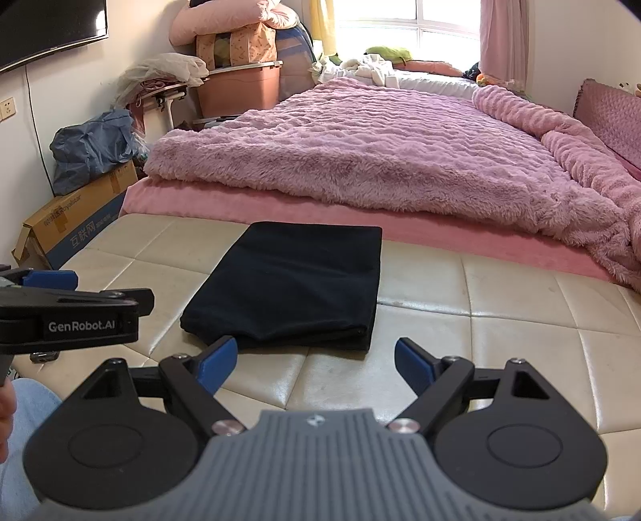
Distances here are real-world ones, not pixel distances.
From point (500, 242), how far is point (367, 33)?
3.284 meters

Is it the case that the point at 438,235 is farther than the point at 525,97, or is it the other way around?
the point at 525,97

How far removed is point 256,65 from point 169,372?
91.42 inches

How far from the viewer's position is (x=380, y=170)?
0.552m

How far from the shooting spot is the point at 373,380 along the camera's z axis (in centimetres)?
31.5

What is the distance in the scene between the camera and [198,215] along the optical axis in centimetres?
63.4

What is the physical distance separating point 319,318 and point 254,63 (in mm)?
2210

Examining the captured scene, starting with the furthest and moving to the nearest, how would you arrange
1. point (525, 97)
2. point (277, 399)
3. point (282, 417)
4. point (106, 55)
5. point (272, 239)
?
point (525, 97) > point (106, 55) > point (272, 239) > point (277, 399) > point (282, 417)

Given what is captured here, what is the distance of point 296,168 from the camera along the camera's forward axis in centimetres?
59.9

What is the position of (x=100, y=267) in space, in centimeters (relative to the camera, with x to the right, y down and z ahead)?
(-44.5, -1.1, 49.5)

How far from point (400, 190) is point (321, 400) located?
0.414 m

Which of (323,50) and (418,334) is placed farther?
(323,50)

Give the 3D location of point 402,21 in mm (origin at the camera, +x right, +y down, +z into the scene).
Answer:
(891, -2740, 2349)

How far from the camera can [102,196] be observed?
45.65 inches

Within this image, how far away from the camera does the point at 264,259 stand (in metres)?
0.473

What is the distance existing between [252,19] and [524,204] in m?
2.105

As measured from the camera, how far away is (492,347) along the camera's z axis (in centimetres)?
32.7

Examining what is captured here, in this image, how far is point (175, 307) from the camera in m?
0.407

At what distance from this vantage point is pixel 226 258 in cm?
47.7

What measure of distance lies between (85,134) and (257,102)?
1401mm

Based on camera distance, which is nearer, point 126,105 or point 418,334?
point 418,334

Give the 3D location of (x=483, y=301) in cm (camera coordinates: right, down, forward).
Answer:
(23.4, 4.1, 38.6)

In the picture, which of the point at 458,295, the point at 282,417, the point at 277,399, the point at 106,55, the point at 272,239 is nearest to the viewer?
the point at 282,417
